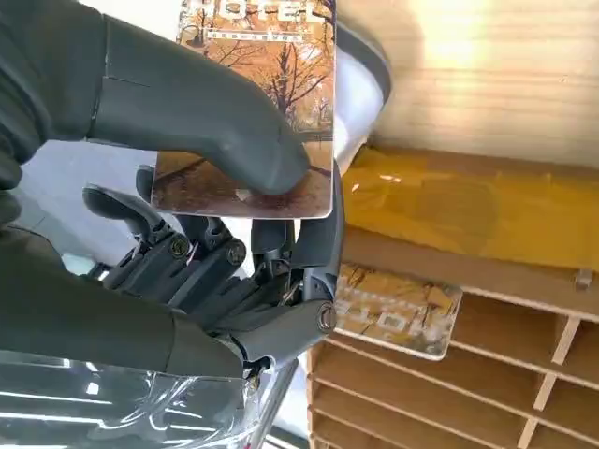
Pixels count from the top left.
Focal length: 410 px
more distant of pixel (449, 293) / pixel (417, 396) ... pixel (417, 396)
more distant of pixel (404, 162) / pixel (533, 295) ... pixel (404, 162)
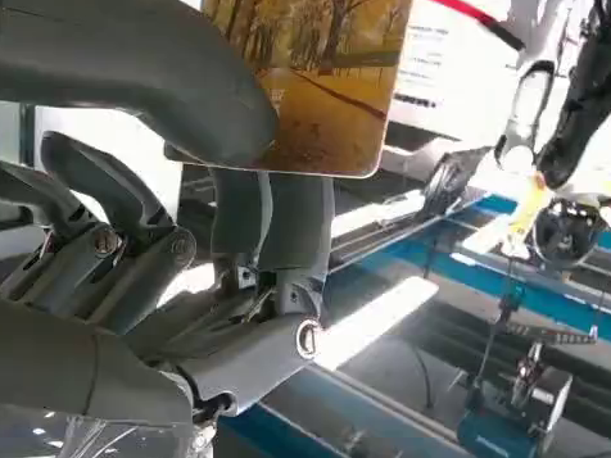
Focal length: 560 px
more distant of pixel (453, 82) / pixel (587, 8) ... pixel (453, 82)
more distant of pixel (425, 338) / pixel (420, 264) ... pixel (420, 264)
